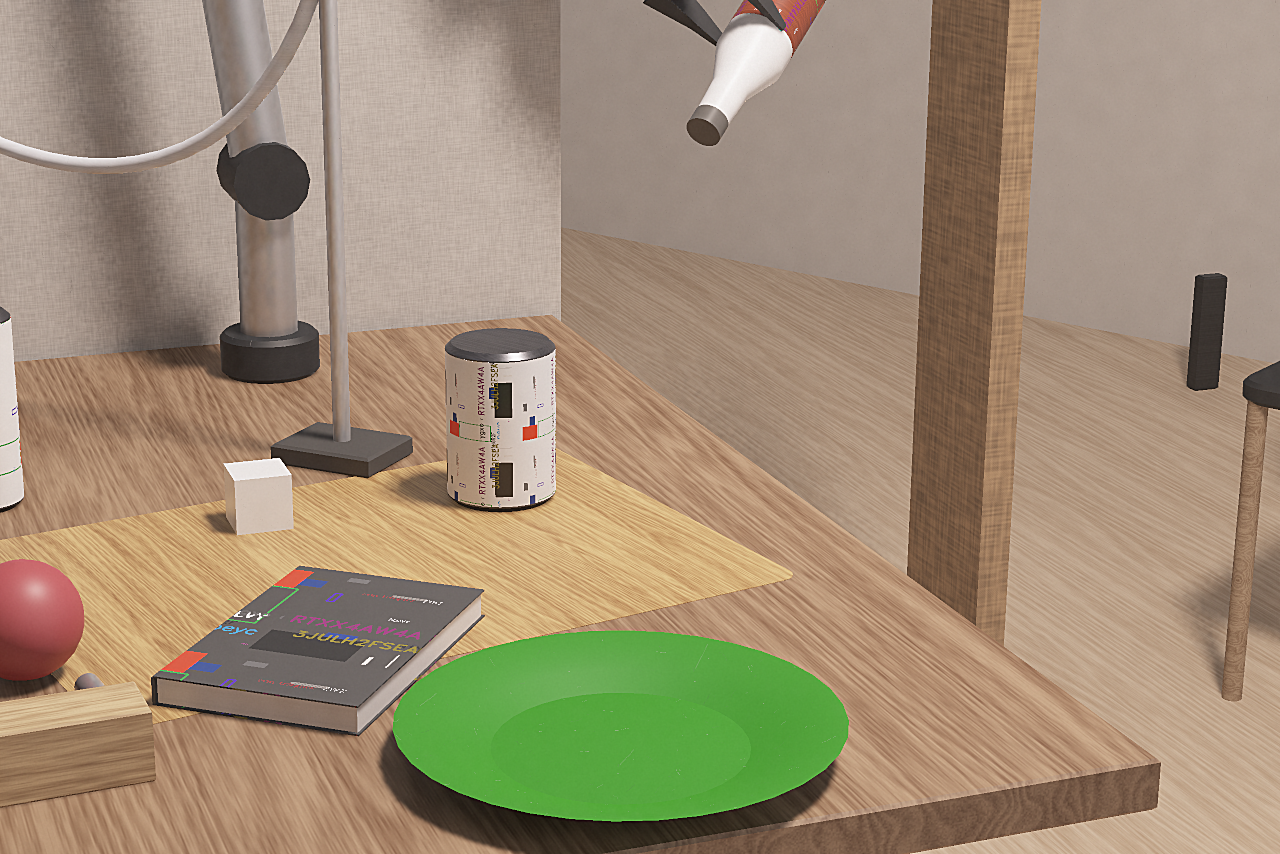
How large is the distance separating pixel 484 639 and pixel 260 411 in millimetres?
492

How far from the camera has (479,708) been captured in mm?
1235

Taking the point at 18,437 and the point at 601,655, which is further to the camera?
the point at 18,437

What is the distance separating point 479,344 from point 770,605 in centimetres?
28.6

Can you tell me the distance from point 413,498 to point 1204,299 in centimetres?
333.1

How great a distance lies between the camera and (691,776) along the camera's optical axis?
1.171 meters

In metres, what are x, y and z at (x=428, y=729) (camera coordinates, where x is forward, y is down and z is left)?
(1.196, 0.155, 0.109)

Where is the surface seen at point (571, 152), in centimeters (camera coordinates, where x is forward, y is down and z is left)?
(604.3, -71.2, 17.8)

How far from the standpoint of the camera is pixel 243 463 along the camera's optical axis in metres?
1.537

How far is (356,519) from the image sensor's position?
1.545 metres

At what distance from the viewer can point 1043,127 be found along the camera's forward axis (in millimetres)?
5137

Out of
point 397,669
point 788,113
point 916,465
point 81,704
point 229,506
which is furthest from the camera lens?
point 788,113

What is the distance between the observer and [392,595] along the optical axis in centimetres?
136.7

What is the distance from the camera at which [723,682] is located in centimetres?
126.7

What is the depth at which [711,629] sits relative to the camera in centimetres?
136.7

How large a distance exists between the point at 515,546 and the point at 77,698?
15.32 inches

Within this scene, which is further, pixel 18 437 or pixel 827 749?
pixel 18 437
